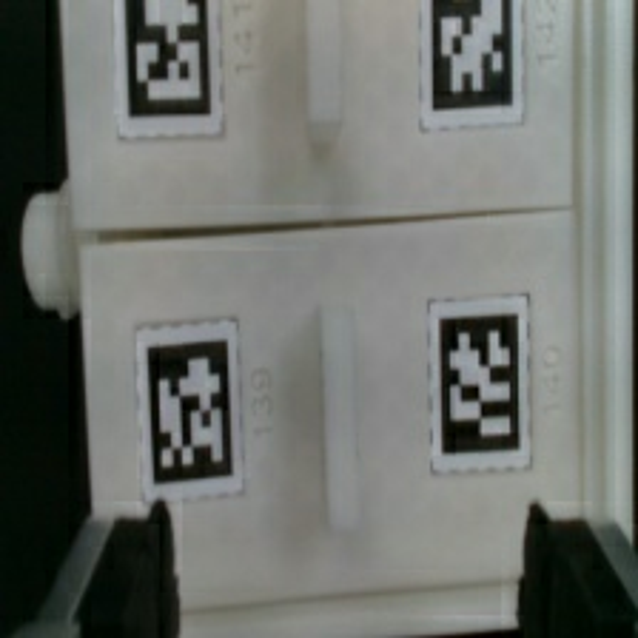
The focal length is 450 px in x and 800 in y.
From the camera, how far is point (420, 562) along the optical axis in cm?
11.9

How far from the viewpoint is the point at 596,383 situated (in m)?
0.12

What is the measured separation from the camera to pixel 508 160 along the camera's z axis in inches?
4.44

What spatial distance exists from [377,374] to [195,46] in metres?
0.06

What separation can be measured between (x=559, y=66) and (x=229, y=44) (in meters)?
0.08

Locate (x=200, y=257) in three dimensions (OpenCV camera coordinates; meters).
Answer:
(-0.030, -0.008, 0.112)

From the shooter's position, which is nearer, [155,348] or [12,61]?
[155,348]

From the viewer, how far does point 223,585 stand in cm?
11.6

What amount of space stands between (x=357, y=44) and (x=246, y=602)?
8.4 centimetres

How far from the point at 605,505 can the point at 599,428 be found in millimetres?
12

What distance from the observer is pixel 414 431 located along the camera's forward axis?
4.56 inches

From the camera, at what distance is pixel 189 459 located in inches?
4.50

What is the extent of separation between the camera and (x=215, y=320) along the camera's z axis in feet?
0.37

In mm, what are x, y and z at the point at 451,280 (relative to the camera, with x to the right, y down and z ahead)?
(32, -5, 114)

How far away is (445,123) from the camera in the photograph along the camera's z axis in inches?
4.39

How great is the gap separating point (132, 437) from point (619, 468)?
124 millimetres

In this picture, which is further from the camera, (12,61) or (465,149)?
(12,61)

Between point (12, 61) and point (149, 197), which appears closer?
point (149, 197)

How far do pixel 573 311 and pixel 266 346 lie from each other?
0.258 feet

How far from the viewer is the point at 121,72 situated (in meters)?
0.11

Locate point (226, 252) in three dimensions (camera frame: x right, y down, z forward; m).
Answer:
(-0.024, -0.009, 0.112)
